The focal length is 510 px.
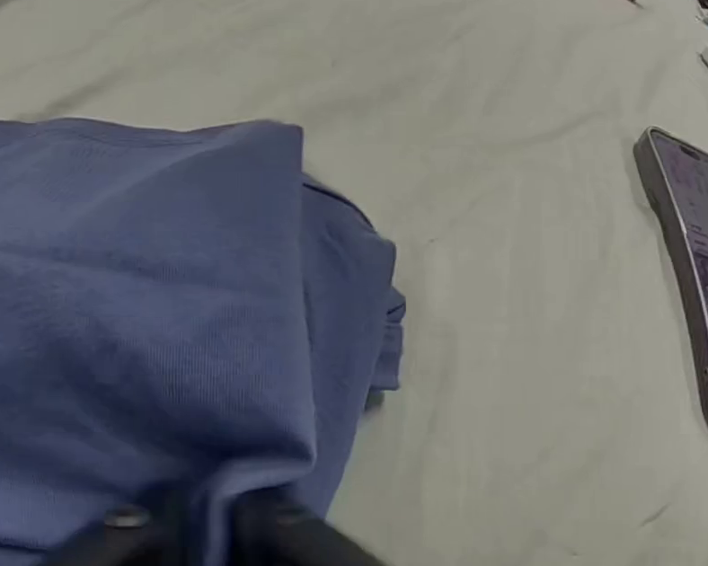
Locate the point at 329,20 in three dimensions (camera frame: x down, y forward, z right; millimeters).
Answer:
(-136, 244, -7)

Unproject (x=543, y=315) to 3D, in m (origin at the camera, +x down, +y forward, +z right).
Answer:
(0.013, 0.190, 0.073)

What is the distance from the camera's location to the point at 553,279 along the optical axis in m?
0.200

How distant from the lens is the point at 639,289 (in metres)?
0.216

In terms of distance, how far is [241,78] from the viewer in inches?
8.03

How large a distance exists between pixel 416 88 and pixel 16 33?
19.4 centimetres

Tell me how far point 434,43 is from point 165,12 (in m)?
0.142

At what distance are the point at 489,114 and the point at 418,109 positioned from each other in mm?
40

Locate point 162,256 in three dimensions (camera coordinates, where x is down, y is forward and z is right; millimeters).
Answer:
(-7, 120, -47)

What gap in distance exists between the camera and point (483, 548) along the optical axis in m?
0.142

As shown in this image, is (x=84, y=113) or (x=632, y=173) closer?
(x=84, y=113)

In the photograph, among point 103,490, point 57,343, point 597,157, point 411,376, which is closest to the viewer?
point 103,490

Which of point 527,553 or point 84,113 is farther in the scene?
point 84,113

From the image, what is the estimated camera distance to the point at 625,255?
0.223m

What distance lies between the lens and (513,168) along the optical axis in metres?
0.225

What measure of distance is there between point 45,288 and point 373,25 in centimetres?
21.5

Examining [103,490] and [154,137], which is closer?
[103,490]

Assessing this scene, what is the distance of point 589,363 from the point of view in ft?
0.611

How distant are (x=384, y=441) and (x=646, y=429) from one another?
0.113 metres

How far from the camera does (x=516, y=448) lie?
160 mm

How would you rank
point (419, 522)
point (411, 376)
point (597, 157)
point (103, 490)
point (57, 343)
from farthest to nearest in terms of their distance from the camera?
point (597, 157), point (411, 376), point (419, 522), point (57, 343), point (103, 490)

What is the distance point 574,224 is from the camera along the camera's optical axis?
0.221 m
